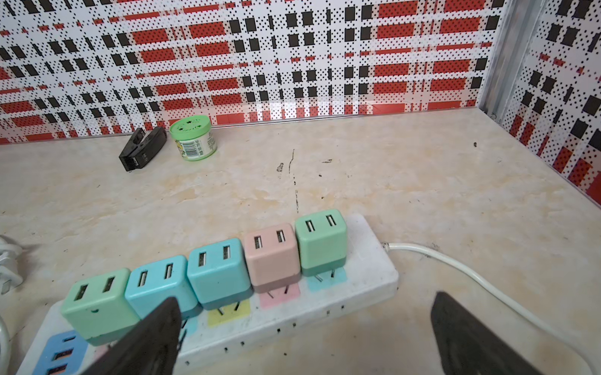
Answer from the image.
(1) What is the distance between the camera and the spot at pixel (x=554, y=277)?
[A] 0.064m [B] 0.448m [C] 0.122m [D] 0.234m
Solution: D
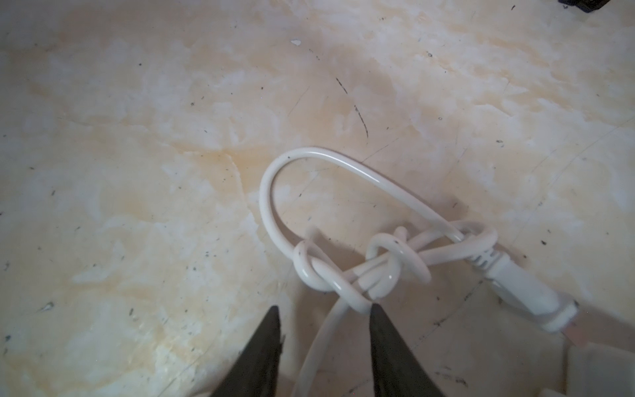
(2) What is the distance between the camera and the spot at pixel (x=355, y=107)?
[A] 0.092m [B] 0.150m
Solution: B
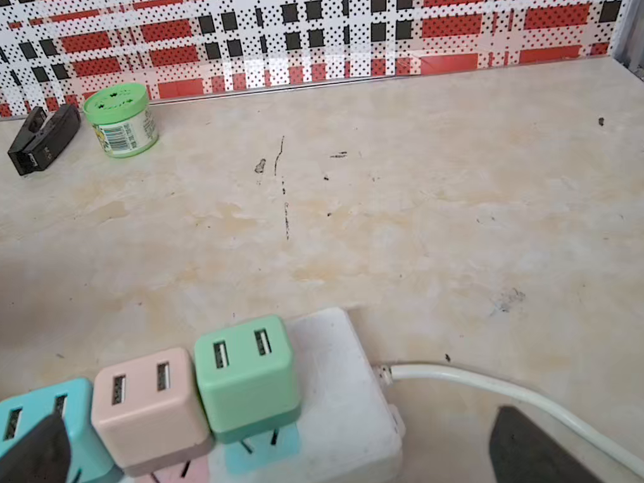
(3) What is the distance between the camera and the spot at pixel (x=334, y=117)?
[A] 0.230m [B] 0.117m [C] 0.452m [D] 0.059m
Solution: C
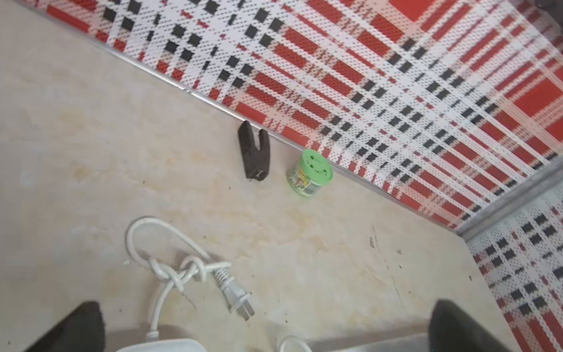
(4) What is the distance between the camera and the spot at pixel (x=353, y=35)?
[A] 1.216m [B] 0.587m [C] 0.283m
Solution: B
